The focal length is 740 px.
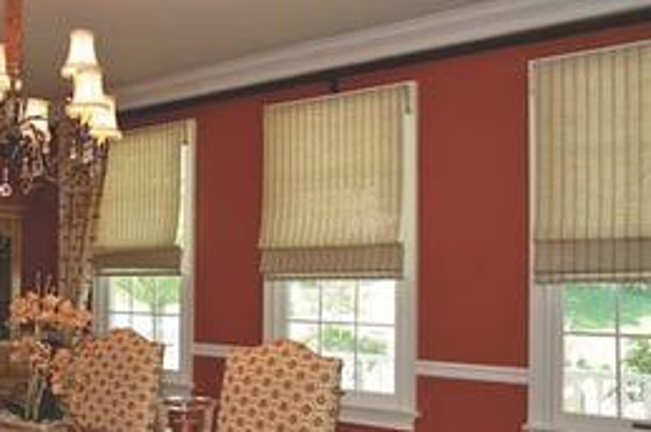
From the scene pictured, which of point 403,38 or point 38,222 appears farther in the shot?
point 38,222

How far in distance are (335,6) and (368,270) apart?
135cm

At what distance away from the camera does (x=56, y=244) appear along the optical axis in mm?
5441

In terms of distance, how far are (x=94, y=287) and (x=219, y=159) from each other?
1.43 metres

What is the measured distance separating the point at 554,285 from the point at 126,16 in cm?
242

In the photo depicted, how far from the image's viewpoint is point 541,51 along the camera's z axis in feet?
12.5

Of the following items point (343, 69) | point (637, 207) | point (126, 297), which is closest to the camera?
point (637, 207)

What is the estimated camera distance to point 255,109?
4574 mm

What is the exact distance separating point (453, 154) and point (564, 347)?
106 cm

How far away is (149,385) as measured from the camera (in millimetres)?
2956

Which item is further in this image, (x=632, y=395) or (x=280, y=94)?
(x=280, y=94)

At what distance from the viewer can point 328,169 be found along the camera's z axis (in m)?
4.23

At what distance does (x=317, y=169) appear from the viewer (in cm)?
426

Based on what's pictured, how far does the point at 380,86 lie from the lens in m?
4.14

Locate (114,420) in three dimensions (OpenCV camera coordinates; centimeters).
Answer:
(-90, 87, 300)

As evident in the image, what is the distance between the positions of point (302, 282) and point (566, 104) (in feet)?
5.38

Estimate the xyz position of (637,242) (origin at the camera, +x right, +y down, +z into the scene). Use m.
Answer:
(1.29, 0.12, 3.48)

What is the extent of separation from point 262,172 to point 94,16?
4.52 feet

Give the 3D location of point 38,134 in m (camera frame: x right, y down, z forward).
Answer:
(-0.95, -0.28, 2.36)

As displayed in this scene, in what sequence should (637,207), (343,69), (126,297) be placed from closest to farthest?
(637,207)
(343,69)
(126,297)

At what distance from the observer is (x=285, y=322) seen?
4.36 metres

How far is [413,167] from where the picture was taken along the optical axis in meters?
4.02
